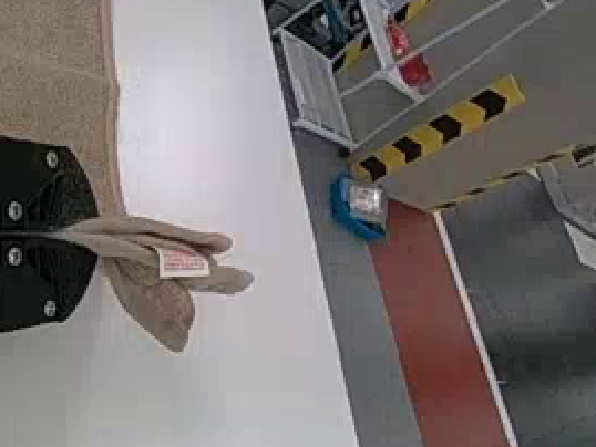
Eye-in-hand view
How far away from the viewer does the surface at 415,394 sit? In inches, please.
83.3 inches

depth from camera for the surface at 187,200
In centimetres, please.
36.8 centimetres

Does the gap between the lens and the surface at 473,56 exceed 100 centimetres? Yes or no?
yes

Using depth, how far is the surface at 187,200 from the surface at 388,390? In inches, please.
71.0 inches

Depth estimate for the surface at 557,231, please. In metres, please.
5.543 metres

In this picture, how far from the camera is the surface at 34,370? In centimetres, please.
23.5 centimetres

